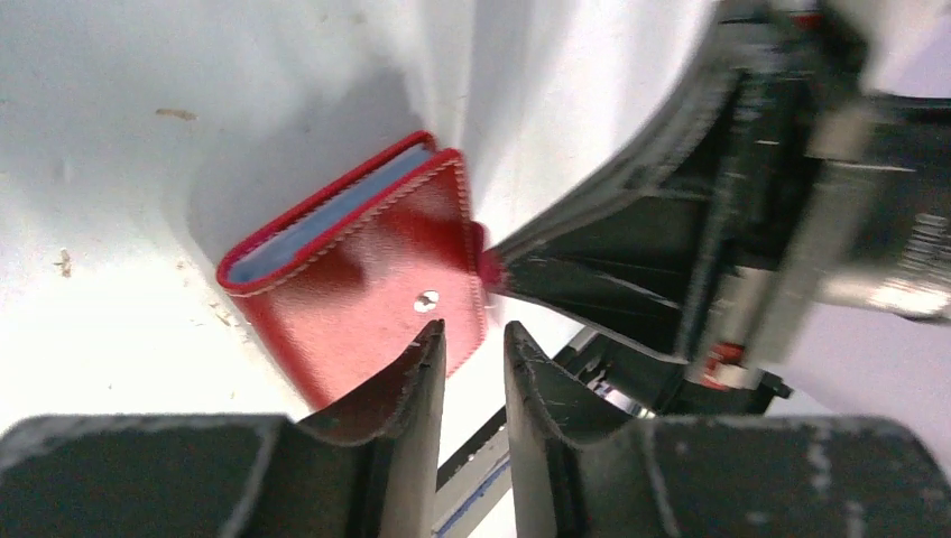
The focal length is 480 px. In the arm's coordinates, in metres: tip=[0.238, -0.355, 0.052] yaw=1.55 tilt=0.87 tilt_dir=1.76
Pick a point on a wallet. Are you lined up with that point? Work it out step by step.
Wallet: at (358, 268)
Going straight down, the gripper lands at: (415, 293)
Gap right in the picture ≈ -0.017 m
Gap up in the picture ≈ 0.022 m
Picture right, in the arm's axes = (cos(yaw), sin(yaw)) = (cos(1.55), sin(1.55)) = (0.021, 1.000)
Picture up, in the arm's axes = (-sin(yaw), cos(yaw)) = (-1.000, 0.021)
Move = gap right × picture right + gap up × picture up = -0.017 × (0.021, 1.000) + 0.022 × (-1.000, 0.021) = (-0.022, -0.017) m
Goal = tip + move = (0.238, -0.355) + (-0.022, -0.017) = (0.216, -0.372) m
Length of the move = √((-0.022)² + (-0.017)²) = 0.028 m
Lined up (within 0.02 m)? 0.028 ≥ 0.02, so no
